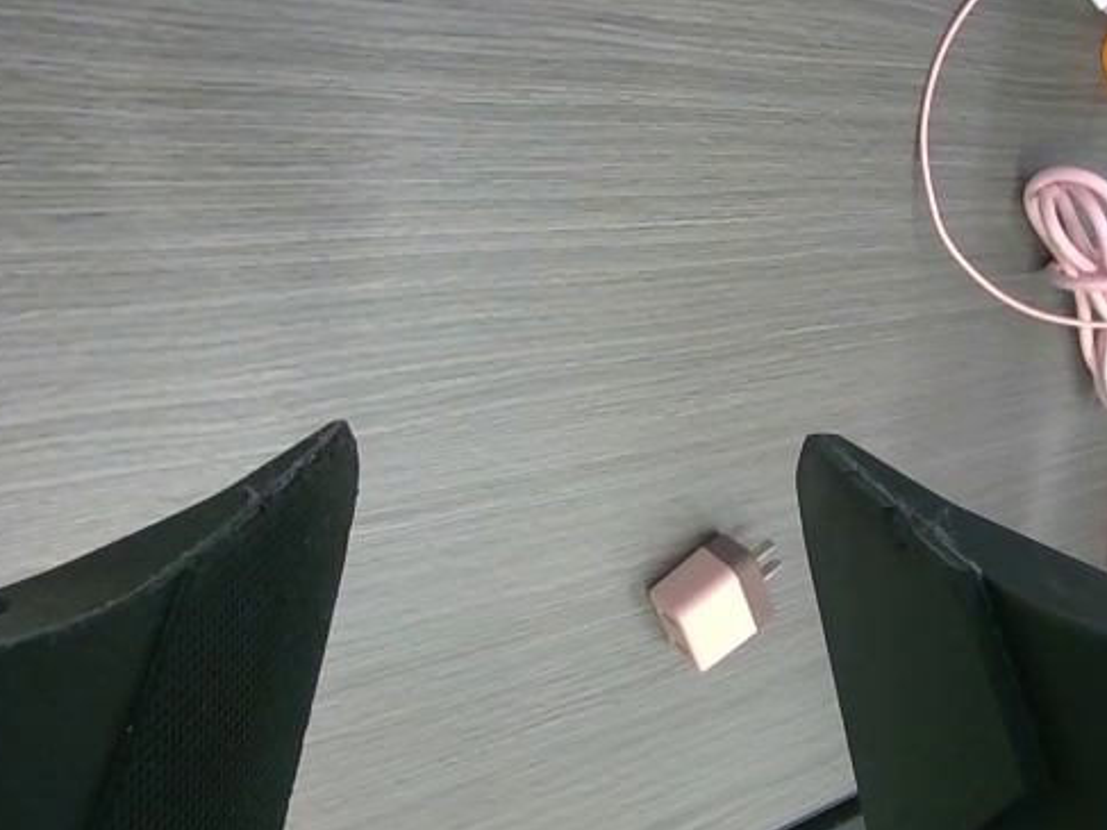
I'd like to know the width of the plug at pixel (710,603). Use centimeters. 4 cm
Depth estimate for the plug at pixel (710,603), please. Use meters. 0.38 m
